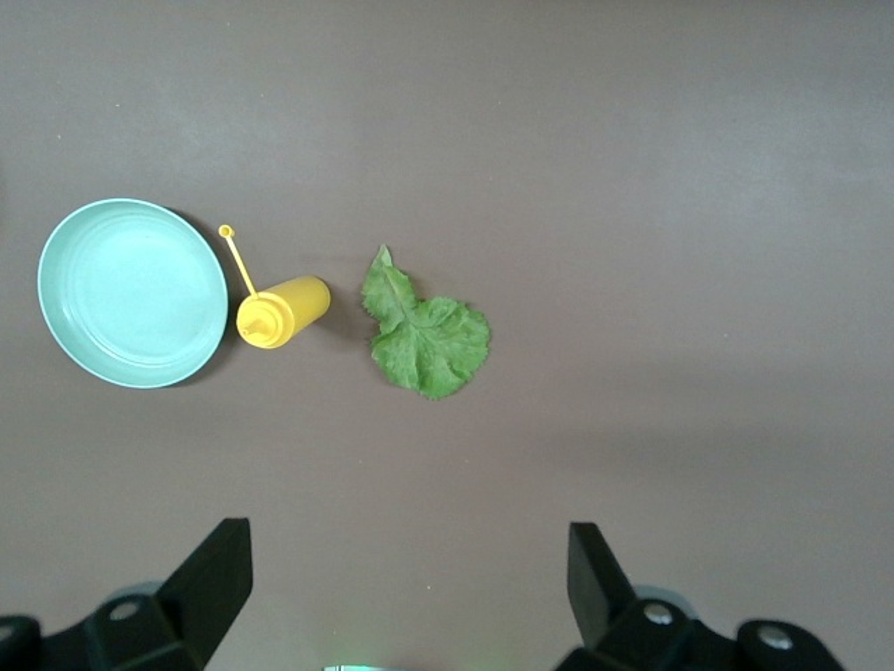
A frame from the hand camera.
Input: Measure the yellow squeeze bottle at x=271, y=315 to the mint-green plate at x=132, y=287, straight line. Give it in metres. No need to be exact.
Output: 0.25 metres.
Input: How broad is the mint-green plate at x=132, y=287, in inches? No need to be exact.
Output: 8 inches.
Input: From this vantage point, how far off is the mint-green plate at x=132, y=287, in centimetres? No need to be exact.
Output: 58 centimetres.
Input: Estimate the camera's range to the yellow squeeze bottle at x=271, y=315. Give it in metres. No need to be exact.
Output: 0.43 metres.
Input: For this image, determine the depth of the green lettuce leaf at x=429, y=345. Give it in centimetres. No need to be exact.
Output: 58 centimetres.
